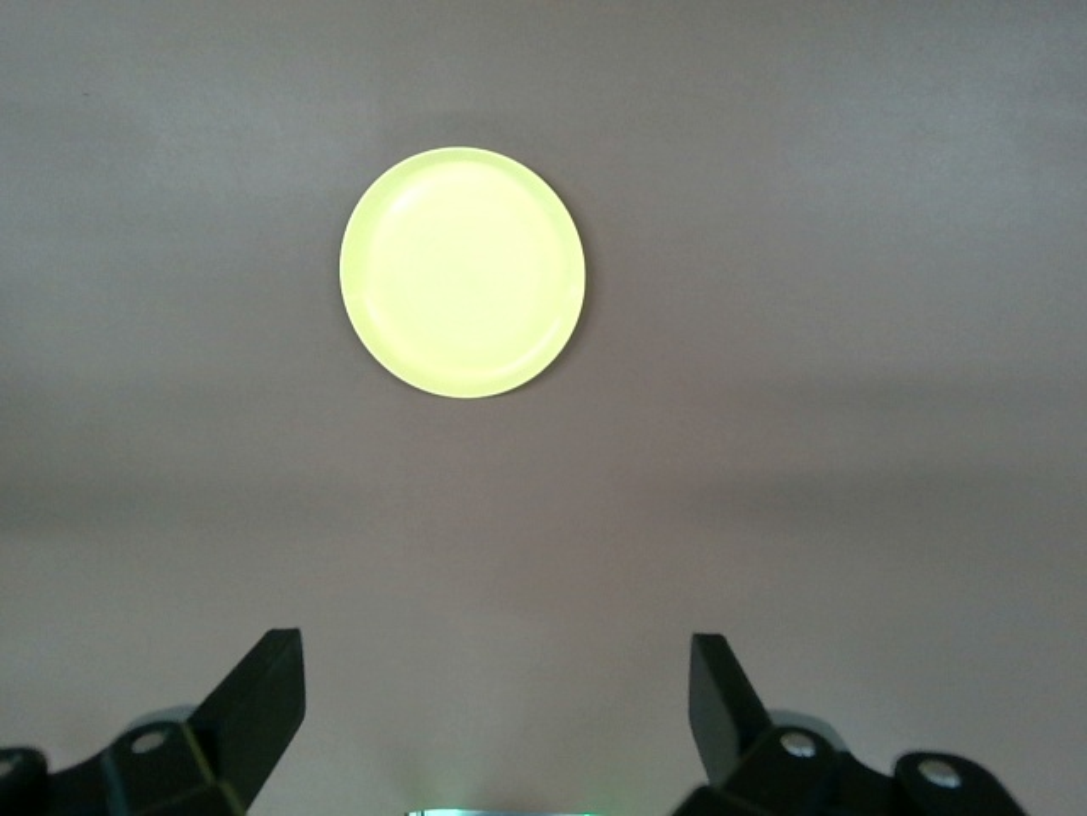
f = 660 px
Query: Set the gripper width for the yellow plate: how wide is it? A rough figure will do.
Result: 7 in
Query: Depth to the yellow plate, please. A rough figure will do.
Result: 20 in
